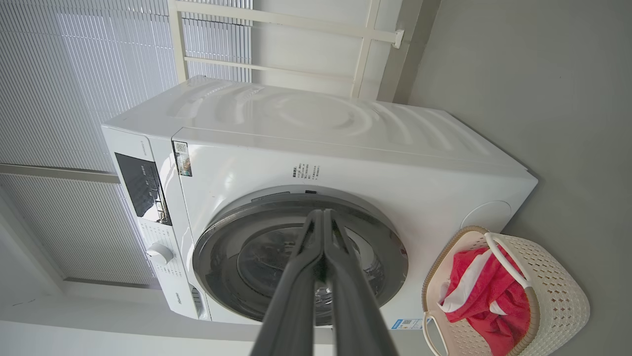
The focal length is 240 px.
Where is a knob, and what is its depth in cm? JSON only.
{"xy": [159, 253], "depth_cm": 55.9}
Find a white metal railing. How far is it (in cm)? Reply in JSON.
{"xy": [367, 32], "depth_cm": 110.1}
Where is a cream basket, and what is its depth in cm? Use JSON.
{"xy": [558, 300], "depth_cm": 34.5}
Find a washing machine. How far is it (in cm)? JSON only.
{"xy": [240, 155], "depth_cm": 42.6}
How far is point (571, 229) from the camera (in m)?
0.417
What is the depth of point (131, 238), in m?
1.846
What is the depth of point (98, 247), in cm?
189.3
